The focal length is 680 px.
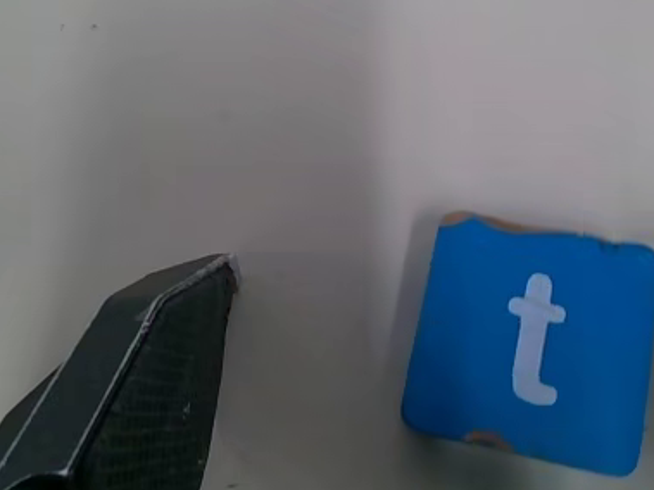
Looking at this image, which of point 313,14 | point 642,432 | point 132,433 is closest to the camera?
point 132,433

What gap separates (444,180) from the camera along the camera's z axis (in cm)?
10.7

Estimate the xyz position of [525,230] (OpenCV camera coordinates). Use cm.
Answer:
(2.8, -0.2, 9.3)

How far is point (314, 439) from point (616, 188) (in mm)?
60

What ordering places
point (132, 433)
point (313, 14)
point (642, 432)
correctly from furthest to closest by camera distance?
1. point (313, 14)
2. point (642, 432)
3. point (132, 433)

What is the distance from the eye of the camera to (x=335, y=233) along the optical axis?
0.107 meters

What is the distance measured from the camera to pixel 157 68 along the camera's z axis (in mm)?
115

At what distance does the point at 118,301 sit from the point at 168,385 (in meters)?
0.011

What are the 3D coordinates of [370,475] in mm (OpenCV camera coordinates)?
(6, 33, 97)

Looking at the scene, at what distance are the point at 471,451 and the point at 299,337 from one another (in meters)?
0.030

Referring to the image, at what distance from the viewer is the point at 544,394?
88 mm

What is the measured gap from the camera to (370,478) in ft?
0.318

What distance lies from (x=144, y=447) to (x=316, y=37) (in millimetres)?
73

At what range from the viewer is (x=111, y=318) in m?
0.074

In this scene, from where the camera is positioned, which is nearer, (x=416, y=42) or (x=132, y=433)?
(x=132, y=433)

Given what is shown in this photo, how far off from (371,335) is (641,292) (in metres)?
0.038

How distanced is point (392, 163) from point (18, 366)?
6.6 cm

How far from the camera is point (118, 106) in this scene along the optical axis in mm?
115

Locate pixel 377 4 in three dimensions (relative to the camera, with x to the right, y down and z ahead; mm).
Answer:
(8, -41, 114)

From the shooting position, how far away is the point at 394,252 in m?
0.105

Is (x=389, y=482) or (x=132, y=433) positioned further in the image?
(x=389, y=482)

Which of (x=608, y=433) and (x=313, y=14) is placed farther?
(x=313, y=14)

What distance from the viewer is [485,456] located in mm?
97
